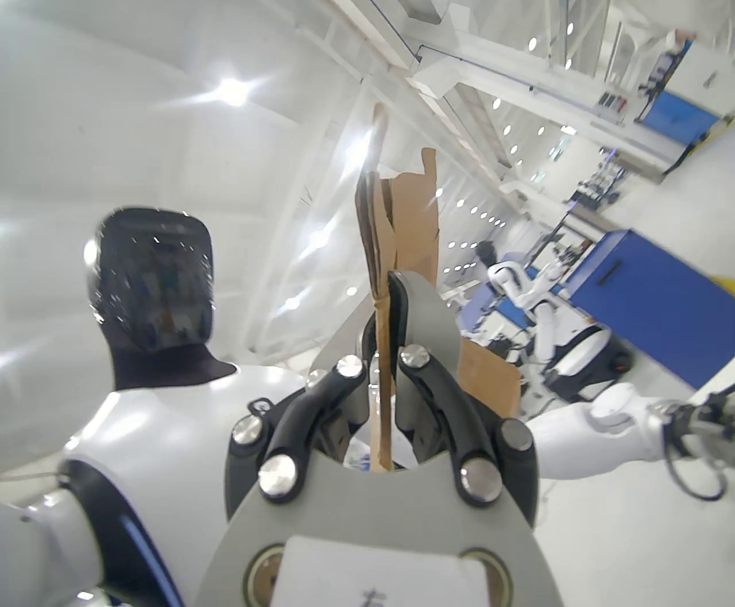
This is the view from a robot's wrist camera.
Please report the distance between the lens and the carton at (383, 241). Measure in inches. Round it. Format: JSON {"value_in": 4}
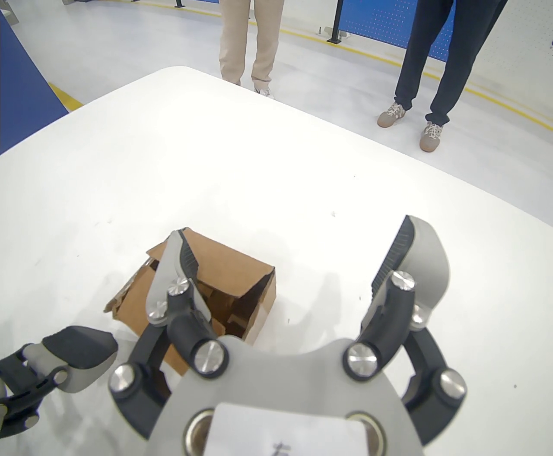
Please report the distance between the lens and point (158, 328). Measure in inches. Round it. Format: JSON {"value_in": 3}
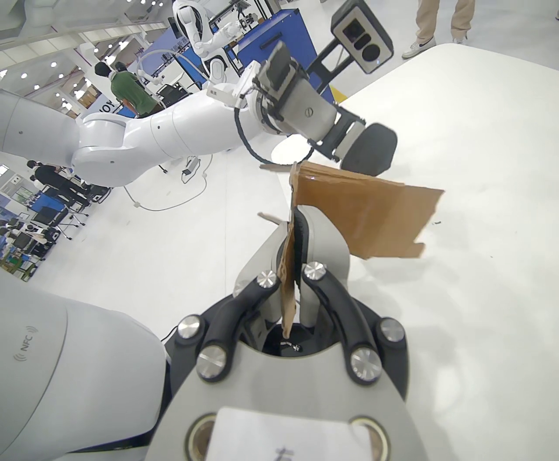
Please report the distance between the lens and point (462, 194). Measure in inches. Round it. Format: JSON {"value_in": 12}
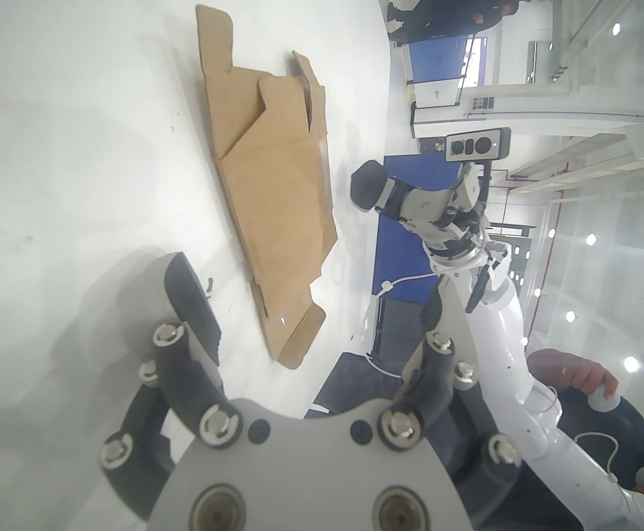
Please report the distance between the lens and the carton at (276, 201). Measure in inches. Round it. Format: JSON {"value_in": 6}
